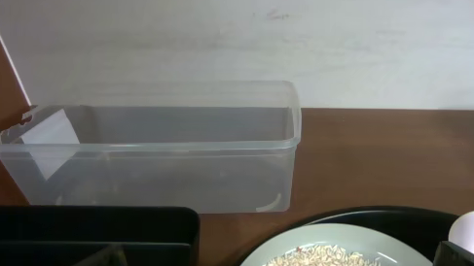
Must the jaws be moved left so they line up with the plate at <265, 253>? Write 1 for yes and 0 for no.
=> 1
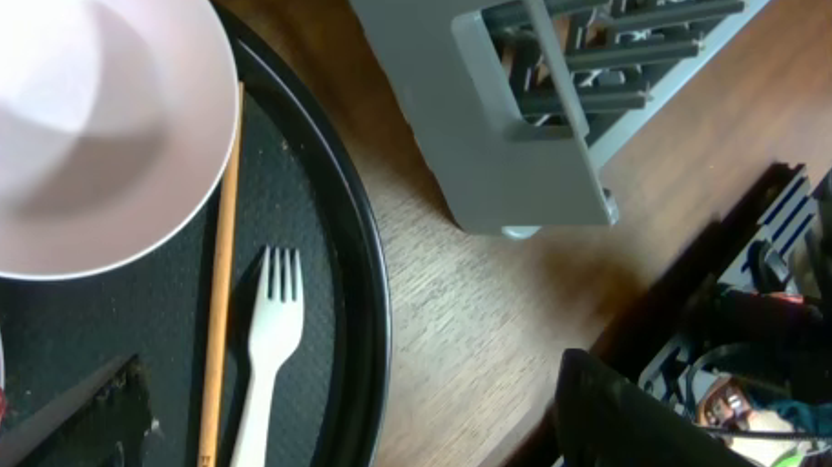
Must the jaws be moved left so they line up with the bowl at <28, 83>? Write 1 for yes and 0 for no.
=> 1
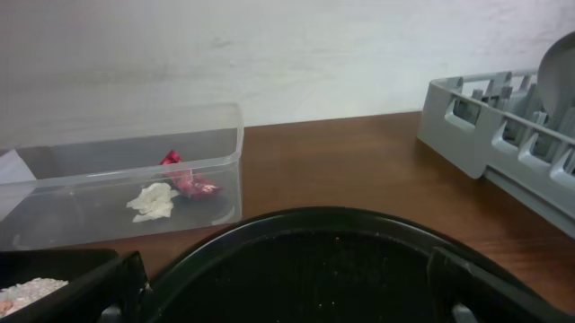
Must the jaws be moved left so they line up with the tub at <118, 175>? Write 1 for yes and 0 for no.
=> 1
